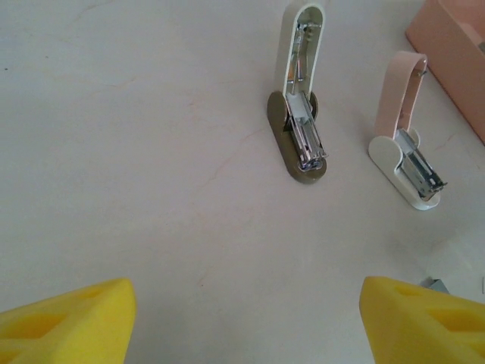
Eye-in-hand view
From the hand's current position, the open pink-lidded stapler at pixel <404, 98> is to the right.
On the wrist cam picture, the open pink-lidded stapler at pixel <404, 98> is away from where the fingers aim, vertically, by 3.8 centimetres up.
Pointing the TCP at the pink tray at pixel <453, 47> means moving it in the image up.
